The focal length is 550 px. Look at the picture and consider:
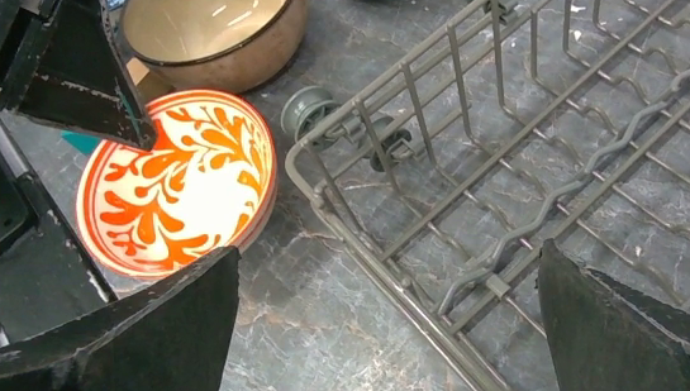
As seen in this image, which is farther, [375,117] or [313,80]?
[313,80]

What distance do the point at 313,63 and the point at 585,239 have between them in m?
0.23

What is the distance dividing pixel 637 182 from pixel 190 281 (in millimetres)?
261

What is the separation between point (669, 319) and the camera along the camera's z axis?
8.9 cm

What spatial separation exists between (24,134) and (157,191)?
187 millimetres

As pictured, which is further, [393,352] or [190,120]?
[190,120]

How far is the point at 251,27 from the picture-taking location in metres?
0.42

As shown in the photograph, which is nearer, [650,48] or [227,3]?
[650,48]

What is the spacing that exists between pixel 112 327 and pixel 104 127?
0.25 metres

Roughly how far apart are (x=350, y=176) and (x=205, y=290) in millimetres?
229

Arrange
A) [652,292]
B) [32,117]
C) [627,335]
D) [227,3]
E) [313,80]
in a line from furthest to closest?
1. [227,3]
2. [313,80]
3. [32,117]
4. [652,292]
5. [627,335]

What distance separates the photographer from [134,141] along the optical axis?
330mm

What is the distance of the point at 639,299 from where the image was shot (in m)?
0.10

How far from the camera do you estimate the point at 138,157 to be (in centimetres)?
34.0

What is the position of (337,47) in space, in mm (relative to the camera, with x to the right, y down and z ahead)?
(-5, -110, 410)

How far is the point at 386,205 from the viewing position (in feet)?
1.08

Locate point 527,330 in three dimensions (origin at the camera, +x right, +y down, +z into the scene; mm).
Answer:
(92, 69, 269)

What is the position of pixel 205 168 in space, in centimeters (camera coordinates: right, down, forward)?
(-8.6, -1.7, 35.2)

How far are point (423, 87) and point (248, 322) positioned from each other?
0.19 m

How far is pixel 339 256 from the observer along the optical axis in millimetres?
322

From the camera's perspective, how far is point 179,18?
418 mm

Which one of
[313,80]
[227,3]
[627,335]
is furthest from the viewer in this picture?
[227,3]

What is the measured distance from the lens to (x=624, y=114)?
313 millimetres
